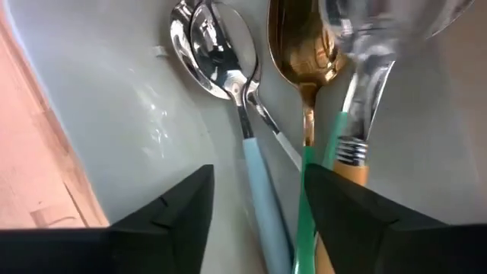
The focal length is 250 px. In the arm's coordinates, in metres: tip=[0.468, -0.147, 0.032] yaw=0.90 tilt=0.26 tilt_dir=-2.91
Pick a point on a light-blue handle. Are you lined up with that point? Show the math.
Light-blue handle: at (247, 144)
Spot straight below the gripper: (272, 160)
Offset right in the image ~ -0.012 m
Offset up in the image ~ 0.009 m
Image right, in the arm's axes = (cos(yaw), sin(yaw)) = (cos(0.90), sin(0.90)) = (0.622, 0.783)
Image up, in the arm's axes = (-sin(yaw), cos(yaw)) = (-0.783, 0.622)
Move = offset right * image right + offset up * image up = -0.012 * (0.622, 0.783) + 0.009 * (-0.783, 0.622) = (-0.015, -0.004) m
Target = tip + move = (0.468, -0.147) + (-0.015, -0.004) = (0.453, -0.151) m
Length of the move = sqrt((-0.015)**2 + (-0.004)**2) = 0.016 m
Lined up (within 0.02 m)? 0.016 < 0.02, so yes
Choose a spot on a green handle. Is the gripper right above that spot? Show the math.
Green handle: at (307, 183)
Spot straight below the gripper: (272, 160)
Offset right in the image ~ 0.018 m
Offset up in the image ~ -0.001 m
Image right, in the arm's axes = (cos(yaw), sin(yaw)) = (cos(0.90), sin(0.90)) = (0.622, 0.783)
Image up, in the arm's axes = (-sin(yaw), cos(yaw)) = (-0.783, 0.622)
Move = offset right * image right + offset up * image up = 0.018 * (0.622, 0.783) + (-0.001) * (-0.783, 0.622) = (0.012, 0.013) m
Target = tip + move = (0.468, -0.147) + (0.012, 0.013) = (0.480, -0.134) m
Length of the move = sqrt(0.012**2 + 0.013**2) = 0.018 m
Lined up (within 0.02 m)? 0.018 < 0.02, so yes
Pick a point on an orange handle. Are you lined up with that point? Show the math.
Orange handle: at (358, 107)
Spot straight below the gripper: (272, 160)
Offset right in the image ~ 0.036 m
Offset up in the image ~ 0.031 m
Image right, in the arm's axes = (cos(yaw), sin(yaw)) = (cos(0.90), sin(0.90)) = (0.622, 0.783)
Image up, in the arm's axes = (-sin(yaw), cos(yaw)) = (-0.783, 0.622)
Move = offset right * image right + offset up * image up = 0.036 * (0.622, 0.783) + 0.031 * (-0.783, 0.622) = (-0.002, 0.047) m
Target = tip + move = (0.468, -0.147) + (-0.002, 0.047) = (0.466, -0.100) m
Length of the move = sqrt((-0.002)**2 + 0.047**2) = 0.047 m
Lined up (within 0.02 m)? 0.047 >= 0.02, so no
